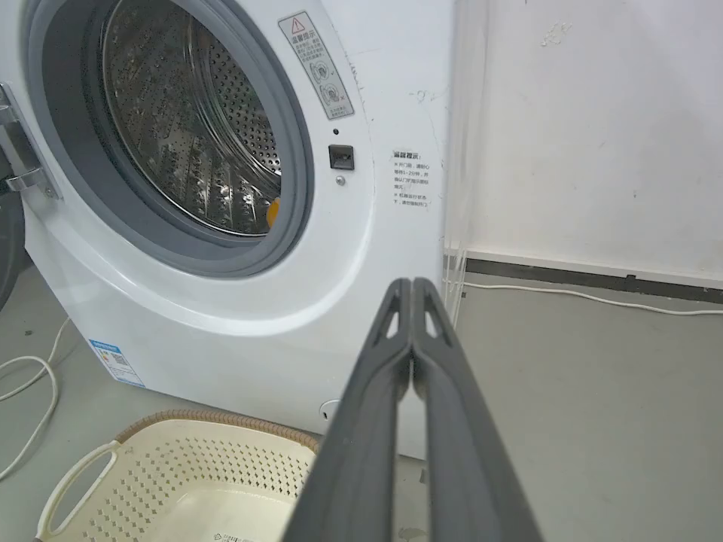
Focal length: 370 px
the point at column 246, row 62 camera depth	34.1 cm
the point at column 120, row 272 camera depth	57.4 cm
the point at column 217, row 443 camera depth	52.0 cm
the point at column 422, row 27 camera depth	26.6 cm
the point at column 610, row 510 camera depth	48.7 cm
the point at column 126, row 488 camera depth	50.6 cm
